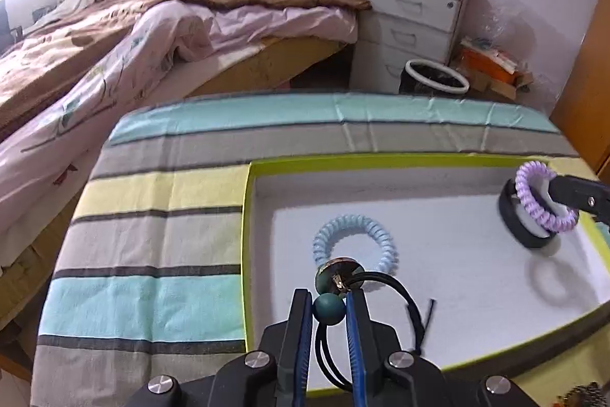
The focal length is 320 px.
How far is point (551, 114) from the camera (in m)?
1.354
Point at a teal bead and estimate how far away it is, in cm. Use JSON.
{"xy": [330, 310], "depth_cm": 11.3}
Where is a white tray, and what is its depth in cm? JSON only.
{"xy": [502, 293], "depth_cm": 19.6}
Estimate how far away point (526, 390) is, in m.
0.152
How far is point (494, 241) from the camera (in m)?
0.226
